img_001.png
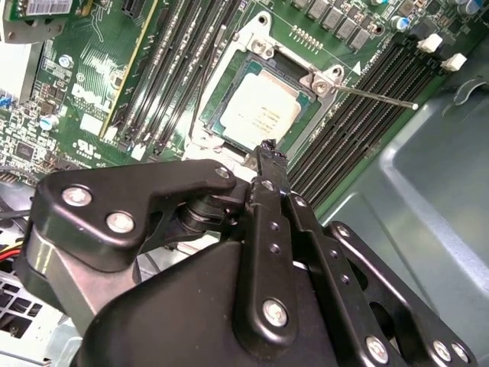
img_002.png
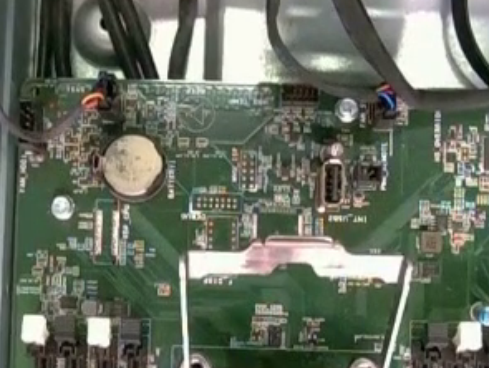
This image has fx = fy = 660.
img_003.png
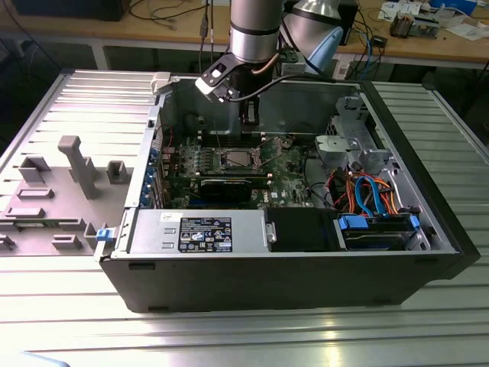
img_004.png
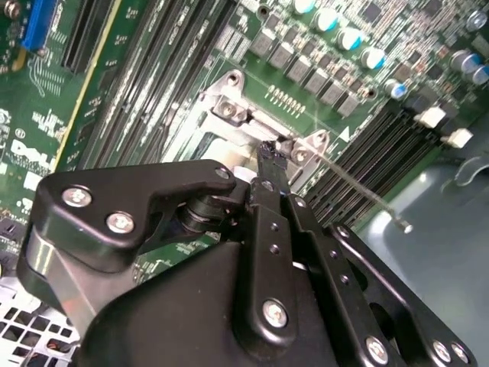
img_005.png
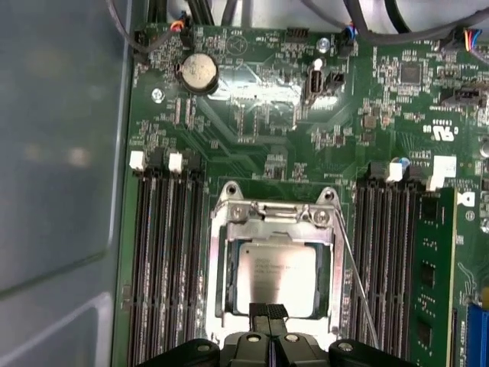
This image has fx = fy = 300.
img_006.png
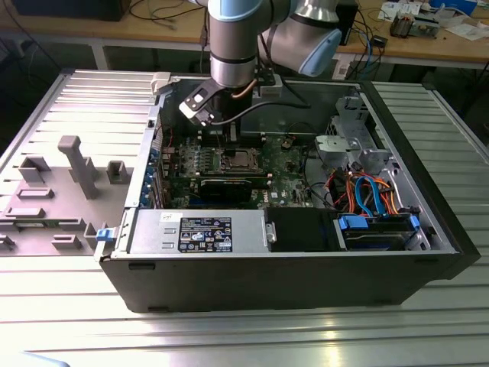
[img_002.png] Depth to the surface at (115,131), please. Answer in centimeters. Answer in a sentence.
The depth of the surface at (115,131) is 22.5 cm.
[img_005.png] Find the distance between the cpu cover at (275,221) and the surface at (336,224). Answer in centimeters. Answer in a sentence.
The Euclidean distance from the cpu cover at (275,221) to the surface at (336,224) measures 3.5 cm.
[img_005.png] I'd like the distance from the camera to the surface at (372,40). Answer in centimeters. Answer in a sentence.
Measured from the camera, the surface at (372,40) is 16.3 cm away.
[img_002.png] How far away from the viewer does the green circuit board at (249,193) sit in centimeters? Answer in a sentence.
The distance between the camera and the green circuit board at (249,193) comes out to 22.2 cm.
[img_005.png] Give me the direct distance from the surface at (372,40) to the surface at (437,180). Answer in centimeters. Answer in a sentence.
The Euclidean distance from the surface at (372,40) to the surface at (437,180) measures 8.3 cm.
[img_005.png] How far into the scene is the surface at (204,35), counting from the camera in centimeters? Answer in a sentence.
Seen from the camera, the surface at (204,35) lies at a depth of 17.7 cm.
